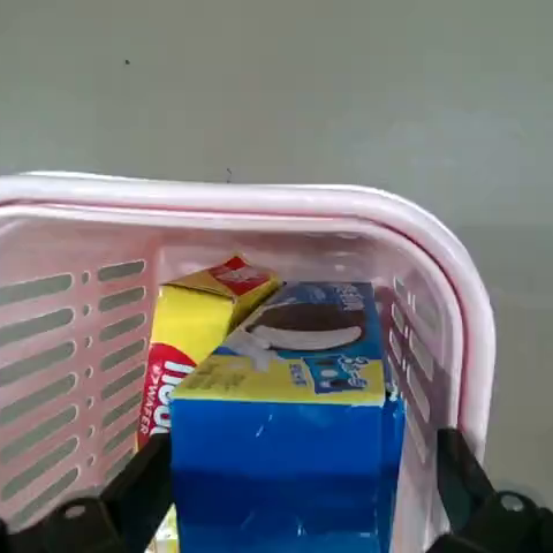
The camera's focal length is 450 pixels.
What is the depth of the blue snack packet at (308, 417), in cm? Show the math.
True size ≈ 6.4 cm
Endpoints: (171, 417), (403, 417)
Size in pixels = 403 - 171 = 232 px
Depth = focal length * true size / size in pixels = 450 * 6.4 / 232 = 12.4 cm
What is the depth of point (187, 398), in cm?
12.1
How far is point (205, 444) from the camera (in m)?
0.122
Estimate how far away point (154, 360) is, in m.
0.209
